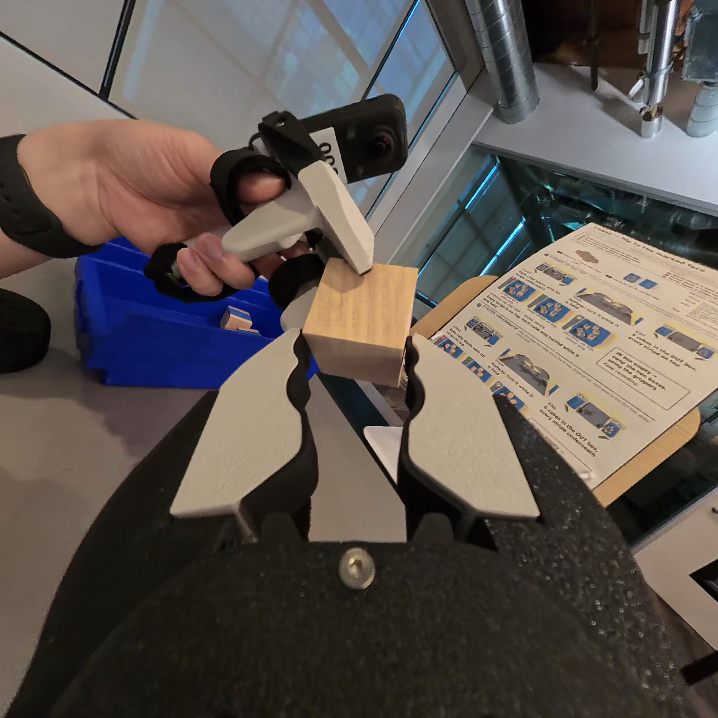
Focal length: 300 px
The photo places the wooden board at (672, 444) at a depth of 33 cm.
The photo places the cube at (361, 322) at a depth of 12 cm.
The photo places the spot at pixel (516, 204) at a depth of 476 cm.
The photo places the spot at pixel (701, 500) at a depth of 265 cm.
The photo places the spot at pixel (419, 331) at a depth of 52 cm.
The photo places the spot at pixel (633, 135) at a depth of 224 cm.
